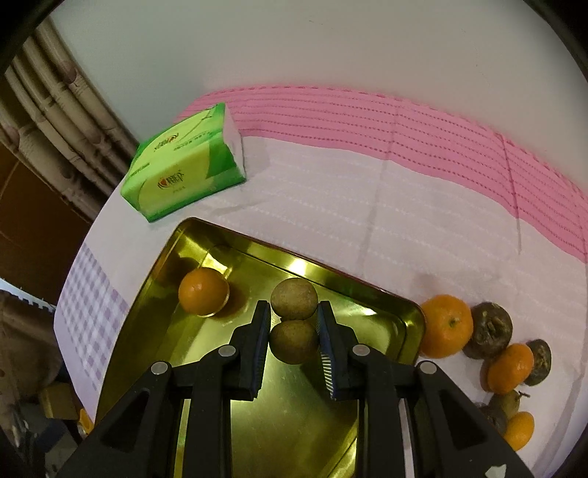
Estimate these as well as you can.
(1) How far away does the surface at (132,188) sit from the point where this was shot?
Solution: 7.3 inches
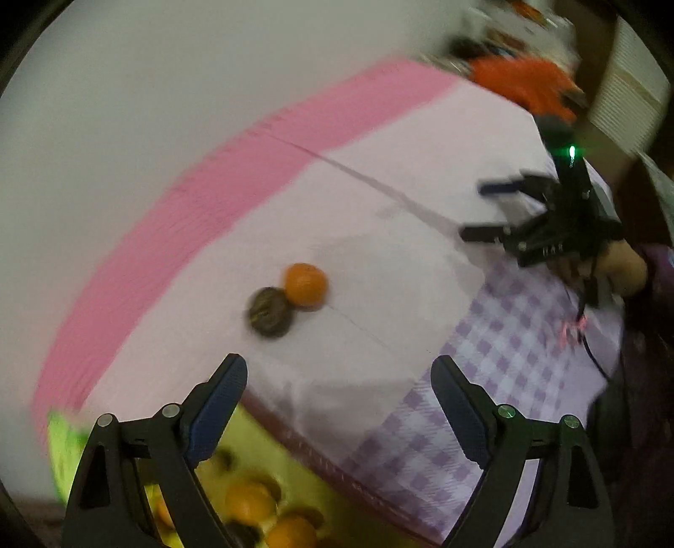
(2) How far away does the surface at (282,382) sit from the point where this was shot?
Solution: 7.9 inches
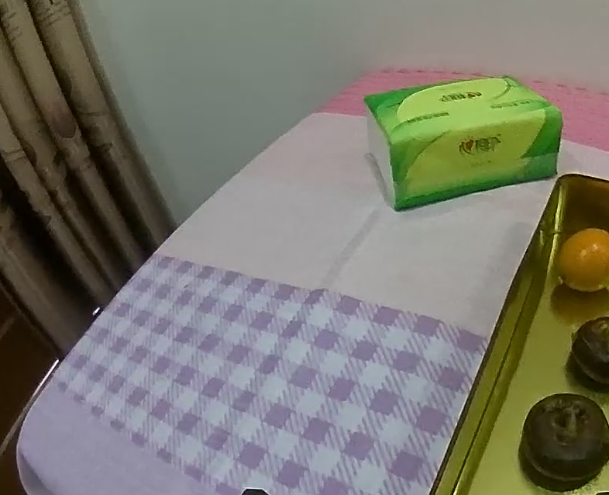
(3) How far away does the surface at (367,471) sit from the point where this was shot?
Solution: 7.9 inches
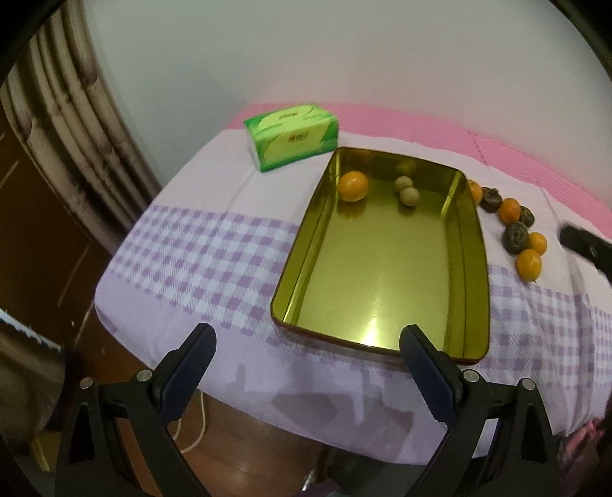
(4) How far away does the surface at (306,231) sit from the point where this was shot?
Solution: 8.9 inches
